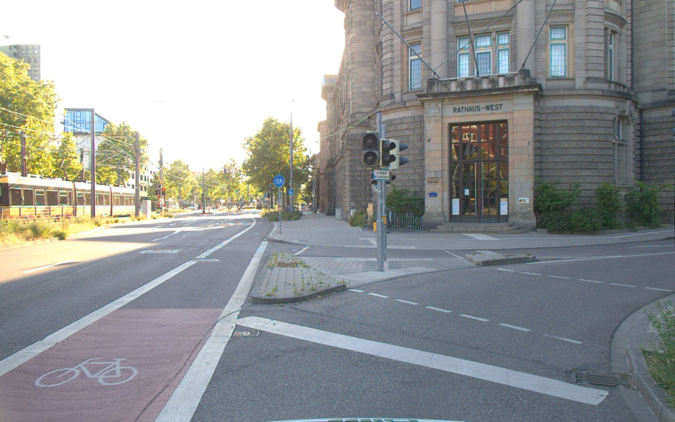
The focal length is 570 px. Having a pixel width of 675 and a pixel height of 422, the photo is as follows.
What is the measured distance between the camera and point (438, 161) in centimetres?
3008

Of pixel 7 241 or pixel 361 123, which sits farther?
pixel 361 123

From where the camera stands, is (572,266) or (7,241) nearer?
(572,266)

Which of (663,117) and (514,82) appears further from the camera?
(663,117)

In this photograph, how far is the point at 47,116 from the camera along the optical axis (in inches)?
2463

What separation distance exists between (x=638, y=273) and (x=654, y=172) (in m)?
23.5

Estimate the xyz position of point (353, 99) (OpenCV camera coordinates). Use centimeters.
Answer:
(77, -732, 4035)

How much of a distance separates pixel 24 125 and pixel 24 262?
179ft

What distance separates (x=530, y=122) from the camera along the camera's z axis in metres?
28.3

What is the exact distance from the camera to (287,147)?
70990mm

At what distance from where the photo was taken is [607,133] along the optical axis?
97.1 ft

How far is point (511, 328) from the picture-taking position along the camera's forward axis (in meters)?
7.32

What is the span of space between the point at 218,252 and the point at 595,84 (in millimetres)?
21542

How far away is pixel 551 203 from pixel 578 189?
2.81m

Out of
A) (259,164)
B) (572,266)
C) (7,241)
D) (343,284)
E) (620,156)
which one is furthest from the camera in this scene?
(259,164)

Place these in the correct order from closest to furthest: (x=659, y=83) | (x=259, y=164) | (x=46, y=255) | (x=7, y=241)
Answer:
(x=46, y=255) → (x=7, y=241) → (x=659, y=83) → (x=259, y=164)

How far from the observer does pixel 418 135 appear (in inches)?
1263

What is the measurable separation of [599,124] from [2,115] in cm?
6917

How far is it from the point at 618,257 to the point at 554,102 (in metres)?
15.4

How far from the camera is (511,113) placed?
28790 millimetres

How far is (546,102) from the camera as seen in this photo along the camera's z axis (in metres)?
29.5

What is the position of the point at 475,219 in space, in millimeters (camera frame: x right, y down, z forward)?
(7005, 603, 30054)

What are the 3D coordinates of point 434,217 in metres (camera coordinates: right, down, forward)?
(4.84, 0.49, 30.02)
